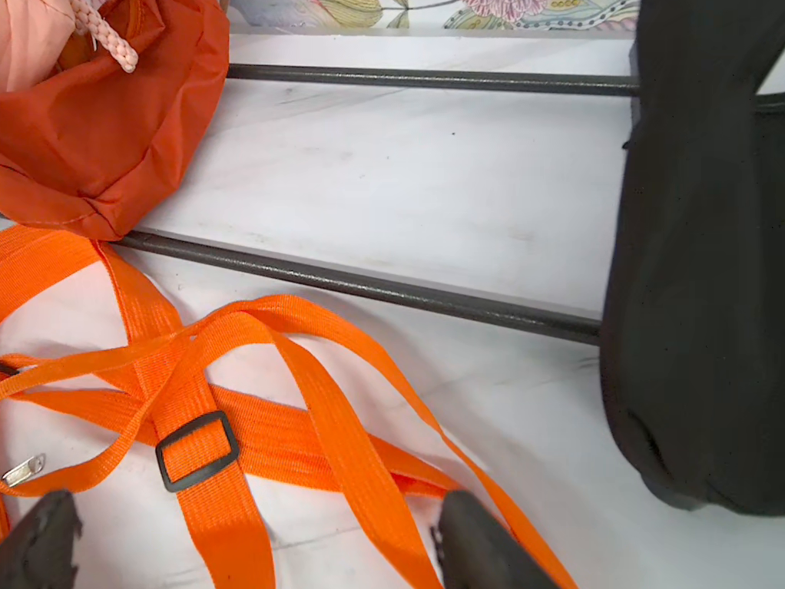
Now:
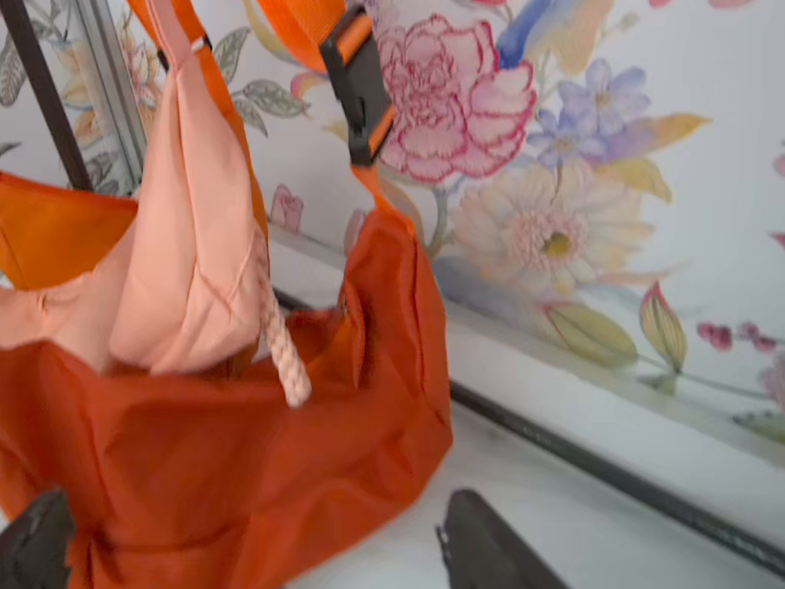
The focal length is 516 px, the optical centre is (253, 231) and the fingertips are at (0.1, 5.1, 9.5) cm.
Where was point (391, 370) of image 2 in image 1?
[175, 5]
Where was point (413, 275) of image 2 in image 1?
out of view
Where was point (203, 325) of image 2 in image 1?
[28, 22]
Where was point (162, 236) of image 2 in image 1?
out of view
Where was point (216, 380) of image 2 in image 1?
[81, 63]
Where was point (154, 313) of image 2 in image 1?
out of view
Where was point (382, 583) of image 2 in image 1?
[215, 199]
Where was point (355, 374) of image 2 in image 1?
[158, 17]
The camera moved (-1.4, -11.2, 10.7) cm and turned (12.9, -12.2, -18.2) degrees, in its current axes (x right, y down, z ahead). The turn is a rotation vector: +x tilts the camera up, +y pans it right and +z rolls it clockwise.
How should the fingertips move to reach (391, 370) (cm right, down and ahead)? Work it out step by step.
Match in image 1: (175, 5)
Lens distortion: small, but non-square pixels can throw off triangulation
Depth ≈ 25.9 cm
Right of the camera ≈ 6.9 cm
Down from the camera ≈ 6.5 cm
Offset = (right, down, depth) - fingertips = (6.9, 6.5, 25.9) - (0.1, 5.1, 9.5) = (6.8, 1.4, 16.4) cm
Is that point where the fingertips would close? no
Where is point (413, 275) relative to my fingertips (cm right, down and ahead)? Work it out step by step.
Match in image 1: out of view, so can't triangulate
Depth ≈ 25.3 cm
Right of the camera ≈ 7.8 cm
Down from the camera ≈ 2.0 cm
Offset = (right, down, depth) - fingertips = (7.8, 2.0, 25.3) - (0.1, 5.1, 9.5) = (7.7, -3.1, 15.8) cm
Is that point where the fingertips would close? no
